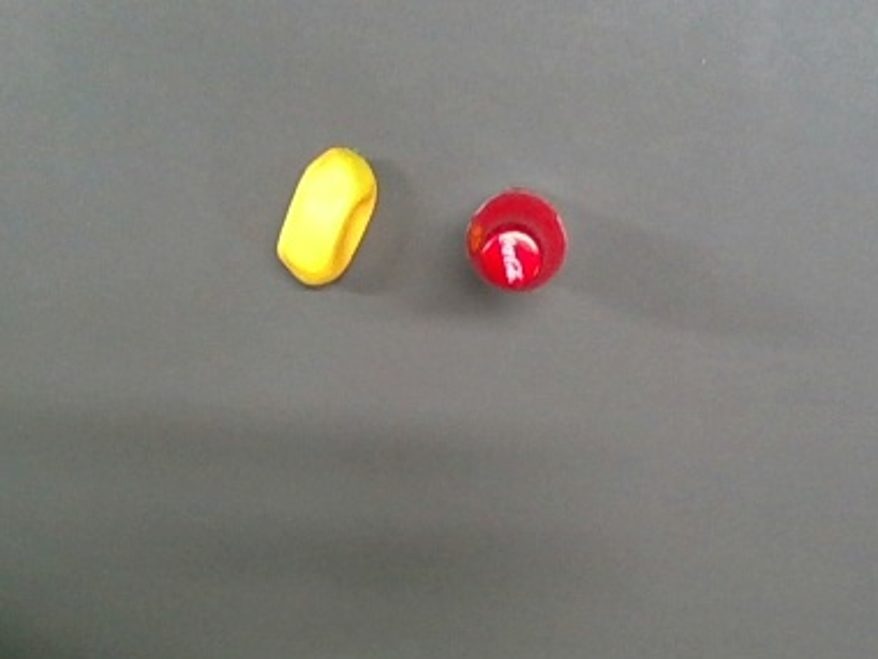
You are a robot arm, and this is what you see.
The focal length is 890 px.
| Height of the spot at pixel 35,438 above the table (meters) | 0.00 |
